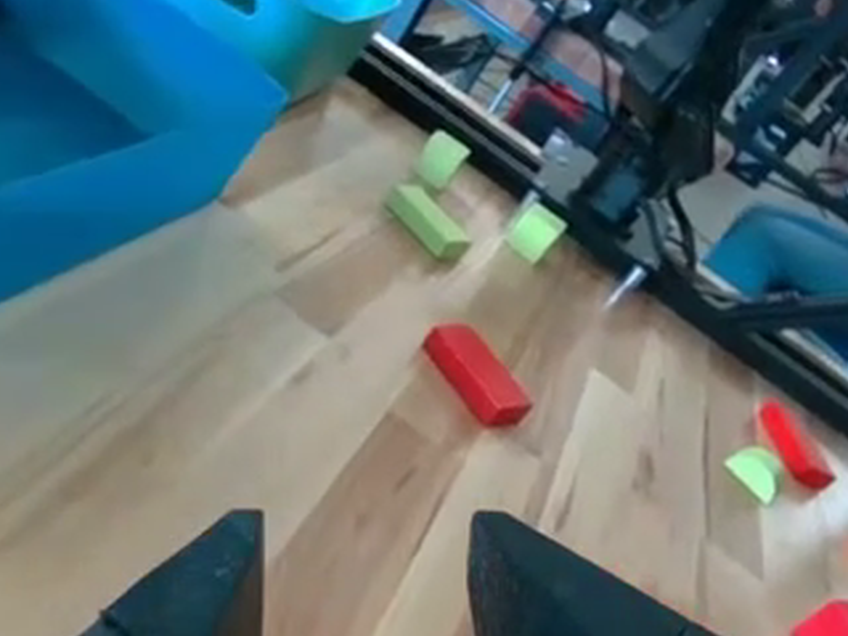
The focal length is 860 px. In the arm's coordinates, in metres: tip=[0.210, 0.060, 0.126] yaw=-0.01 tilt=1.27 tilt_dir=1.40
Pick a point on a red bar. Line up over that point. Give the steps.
Red bar: at (494, 396)
Going straight down, the gripper lands: below the image
Offset right in the image ≈ 0.164 m
Offset up in the image ≈ 0.273 m
Image right, in the arm's axes = (cos(yaw), sin(yaw)) = (cos(-0.01), sin(-0.01)) = (1.000, -0.010)
Image up, in the arm's axes = (-sin(yaw), cos(yaw)) = (0.010, 1.000)
Move = offset right × image right + offset up × image up = 0.164 × (1.000, -0.010) + 0.273 × (0.010, 1.000) = (0.167, 0.271) m
Goal = tip + move = (0.210, 0.060) + (0.167, 0.271) = (0.377, 0.331) m
Length of the move = √(0.167² + 0.271²) = 0.318 m
Already lined up (within 0.02 m)? 0.318 ≥ 0.02, so no
